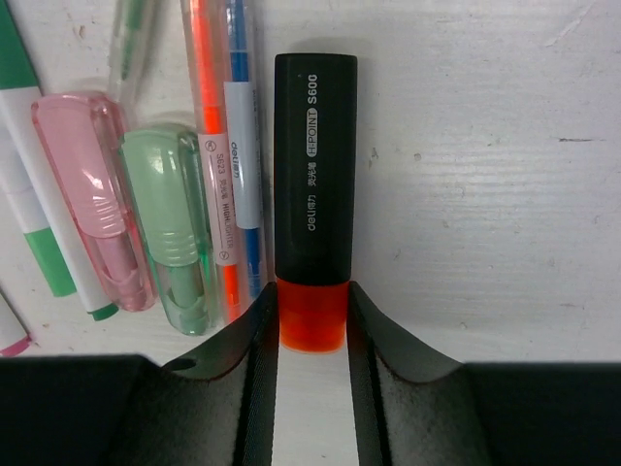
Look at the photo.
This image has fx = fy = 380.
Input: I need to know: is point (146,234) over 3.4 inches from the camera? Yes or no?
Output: Yes
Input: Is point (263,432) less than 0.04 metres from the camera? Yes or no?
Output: No
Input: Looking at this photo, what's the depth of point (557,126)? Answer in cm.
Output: About 11.7 centimetres from the camera.
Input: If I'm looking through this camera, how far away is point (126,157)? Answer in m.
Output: It's roughly 0.127 metres from the lens.
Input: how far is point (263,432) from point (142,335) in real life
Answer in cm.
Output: The distance is about 11.1 centimetres.
